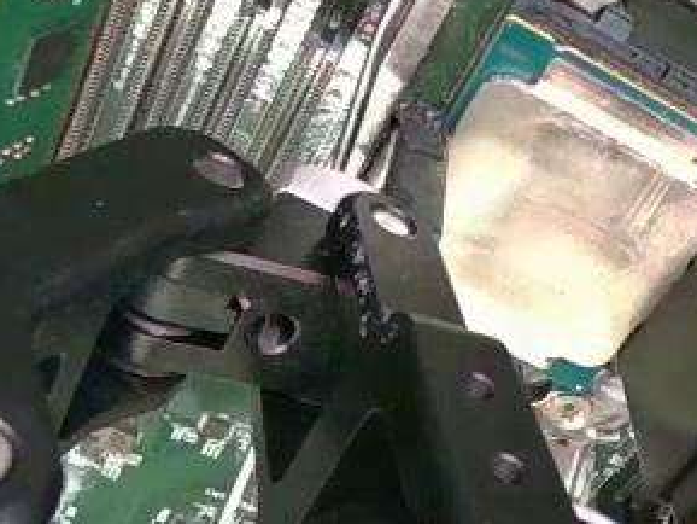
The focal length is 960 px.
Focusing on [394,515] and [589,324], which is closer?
[394,515]

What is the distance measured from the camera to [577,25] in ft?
0.454

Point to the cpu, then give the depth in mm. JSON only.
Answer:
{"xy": [580, 211], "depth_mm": 141}

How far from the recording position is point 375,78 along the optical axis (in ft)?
0.495

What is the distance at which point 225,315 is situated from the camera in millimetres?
105

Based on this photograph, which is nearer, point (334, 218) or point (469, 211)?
point (334, 218)

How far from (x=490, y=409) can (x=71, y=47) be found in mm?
90

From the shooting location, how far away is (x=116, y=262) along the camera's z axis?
90 mm

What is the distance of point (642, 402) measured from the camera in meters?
0.141

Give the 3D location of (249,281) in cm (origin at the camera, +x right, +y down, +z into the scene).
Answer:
(-1.0, 0.2, 10.4)

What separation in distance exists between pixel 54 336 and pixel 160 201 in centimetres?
2.0

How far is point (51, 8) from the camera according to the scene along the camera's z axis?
13.2 cm

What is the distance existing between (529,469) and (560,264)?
72mm

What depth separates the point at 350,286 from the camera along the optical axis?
10.5cm

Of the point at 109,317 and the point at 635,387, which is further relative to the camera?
the point at 635,387

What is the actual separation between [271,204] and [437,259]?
0.020m

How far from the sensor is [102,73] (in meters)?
0.155

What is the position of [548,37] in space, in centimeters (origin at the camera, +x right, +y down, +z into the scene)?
(2.9, -3.2, 13.6)
